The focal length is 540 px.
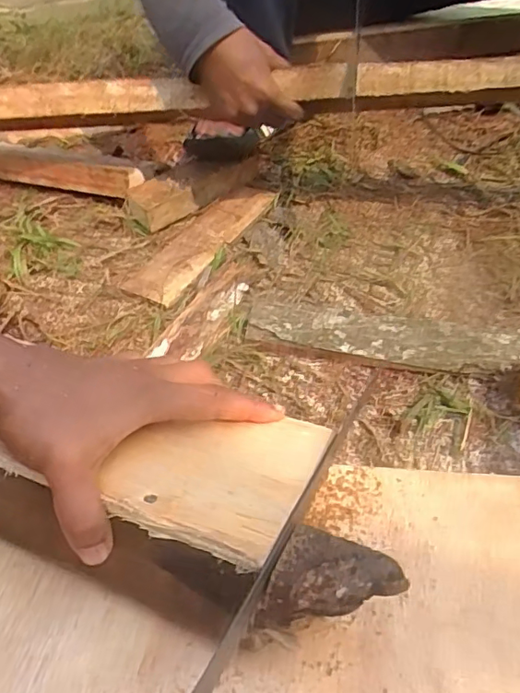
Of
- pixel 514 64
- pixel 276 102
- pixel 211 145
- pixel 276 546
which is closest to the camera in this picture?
pixel 276 546

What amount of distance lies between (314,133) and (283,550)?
762 millimetres

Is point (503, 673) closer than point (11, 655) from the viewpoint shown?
Yes

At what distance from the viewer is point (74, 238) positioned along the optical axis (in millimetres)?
746

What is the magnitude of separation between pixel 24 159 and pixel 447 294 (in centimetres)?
61.5

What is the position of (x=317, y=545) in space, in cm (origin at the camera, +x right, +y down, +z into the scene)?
(2.7, 9.3, 25.5)

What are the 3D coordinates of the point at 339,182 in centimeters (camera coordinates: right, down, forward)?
(11.1, -22.9, 75.8)

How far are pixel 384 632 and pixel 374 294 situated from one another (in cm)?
40.0

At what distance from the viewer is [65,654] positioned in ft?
0.94

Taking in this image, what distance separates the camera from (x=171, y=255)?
0.67 metres

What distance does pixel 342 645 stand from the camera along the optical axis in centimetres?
27.7

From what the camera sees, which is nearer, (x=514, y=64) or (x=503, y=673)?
(x=503, y=673)

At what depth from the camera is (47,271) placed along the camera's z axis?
68.4cm

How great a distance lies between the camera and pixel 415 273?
0.63 meters

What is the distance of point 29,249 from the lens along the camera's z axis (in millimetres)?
696

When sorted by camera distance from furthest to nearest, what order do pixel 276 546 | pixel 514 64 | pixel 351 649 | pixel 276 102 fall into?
1. pixel 276 102
2. pixel 514 64
3. pixel 351 649
4. pixel 276 546

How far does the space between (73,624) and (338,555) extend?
15.4 centimetres

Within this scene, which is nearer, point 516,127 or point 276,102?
point 276,102

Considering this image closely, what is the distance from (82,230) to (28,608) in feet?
1.80

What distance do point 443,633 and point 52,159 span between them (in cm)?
75.0

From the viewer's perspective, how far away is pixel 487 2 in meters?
0.92

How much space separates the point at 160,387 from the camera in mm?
312

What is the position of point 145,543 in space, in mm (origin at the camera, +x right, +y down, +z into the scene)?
(-57, 97, 268)
